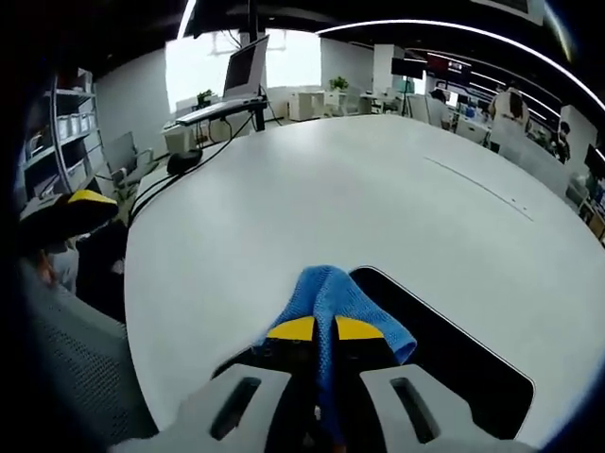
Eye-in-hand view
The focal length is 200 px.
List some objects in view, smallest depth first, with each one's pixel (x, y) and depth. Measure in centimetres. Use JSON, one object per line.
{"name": "black computer mouse", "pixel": [178, 163], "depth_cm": 35.6}
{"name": "laptop", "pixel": [246, 66], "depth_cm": 52.4}
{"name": "gray mesh chair", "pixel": [416, 108], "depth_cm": 165.3}
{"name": "green potted plant", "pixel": [203, 98], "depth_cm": 178.0}
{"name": "green potted plant", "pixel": [338, 83], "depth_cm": 337.2}
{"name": "white cabinet", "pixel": [301, 104], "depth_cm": 376.0}

